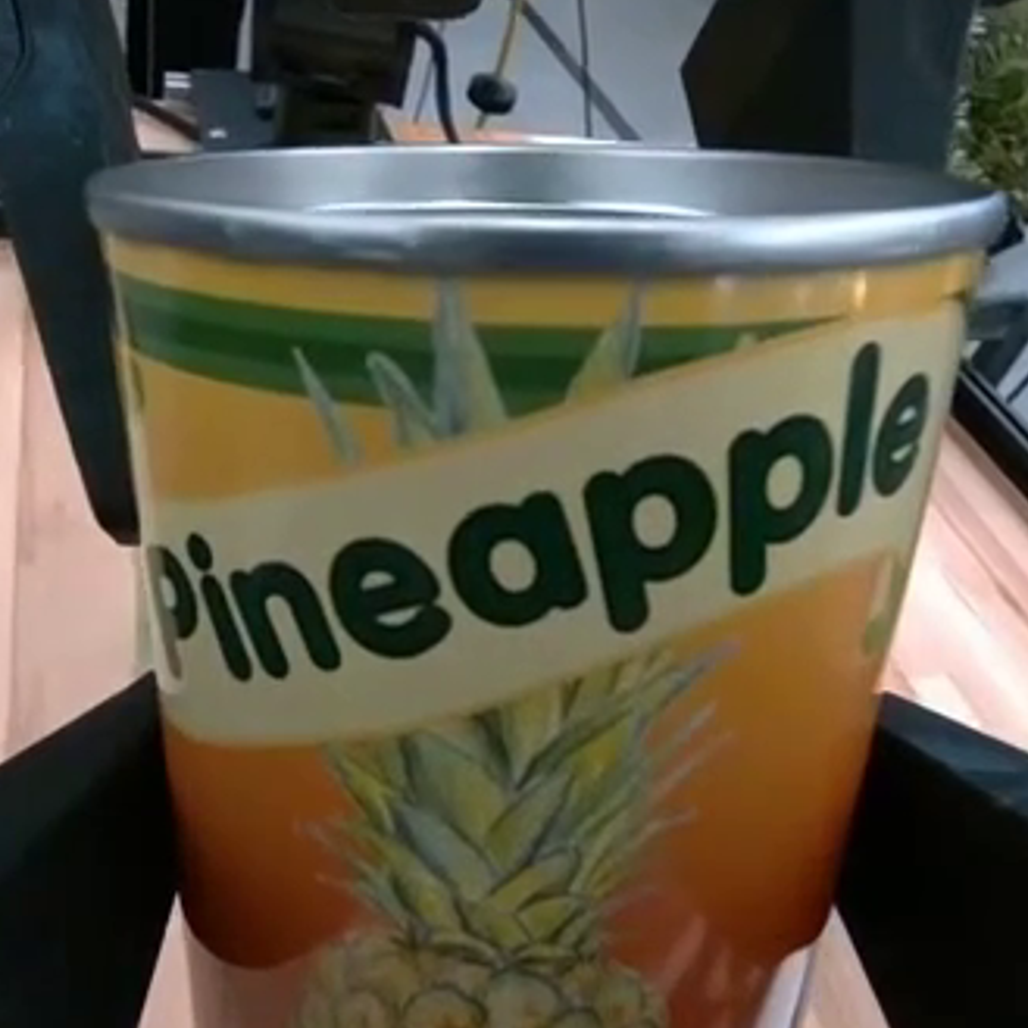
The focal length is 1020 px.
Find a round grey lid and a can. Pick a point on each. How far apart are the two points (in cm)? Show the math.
Round grey lid: pixel (189, 204), depth ≈ 6.3 cm
Can: pixel (535, 382), depth ≈ 5.9 cm
Gap in the image plane ≈ 2.4 cm
Depth gap = 6.3 - 5.9 = 0.4 cm
Straight-line distance = √(gap in the image plane² + depth gap²) = √(2.4² + 0.4²) = 2.4 cm
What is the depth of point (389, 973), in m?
0.08
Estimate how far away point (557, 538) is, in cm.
6.3
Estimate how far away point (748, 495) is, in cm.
6.3
